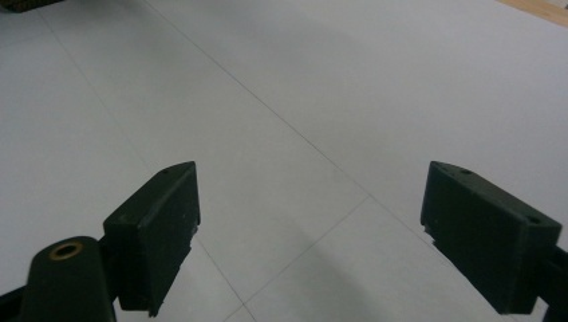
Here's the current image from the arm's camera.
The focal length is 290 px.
### Out of point (536, 185) and point (474, 38), which is closer in?
point (536, 185)

### Out of point (290, 298) and point (102, 157), which is closer in?
point (290, 298)

### Out of point (201, 138) and point (180, 180), which is closer in?
point (180, 180)

### how far point (236, 168) from point (474, 38)
In m, please.
around 0.263 metres

### What's the length of the vector from point (201, 138) to point (536, 185), in m?
around 0.218 metres

### What's the as-the-crow-flies distance from point (102, 157) to point (290, 298), in m?
around 0.146 metres

### Need depth of point (236, 168) from the camera. In m, please.
around 0.186 metres

